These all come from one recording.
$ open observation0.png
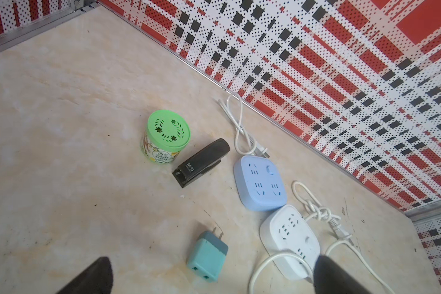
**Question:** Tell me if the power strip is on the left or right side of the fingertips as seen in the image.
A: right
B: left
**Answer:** A: right

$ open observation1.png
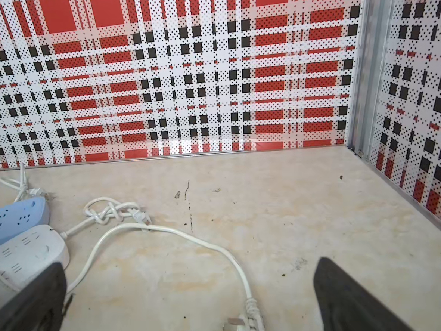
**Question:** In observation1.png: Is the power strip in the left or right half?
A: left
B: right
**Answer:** A: left

